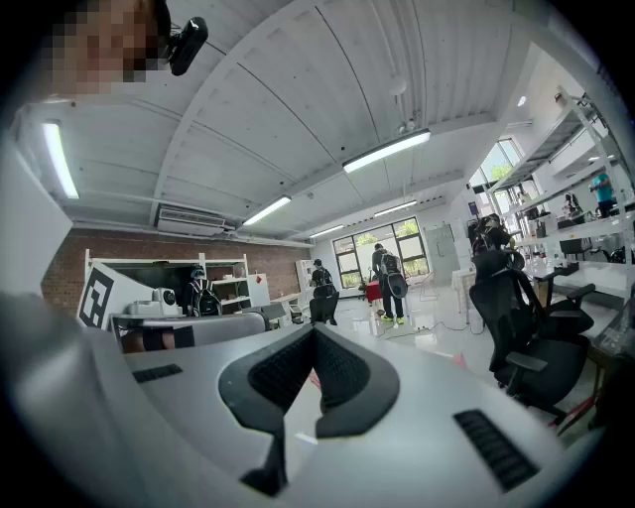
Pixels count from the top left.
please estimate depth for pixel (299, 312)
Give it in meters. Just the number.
4.29
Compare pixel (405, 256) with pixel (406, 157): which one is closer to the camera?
pixel (406, 157)
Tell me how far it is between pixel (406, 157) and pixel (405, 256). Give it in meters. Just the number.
4.33
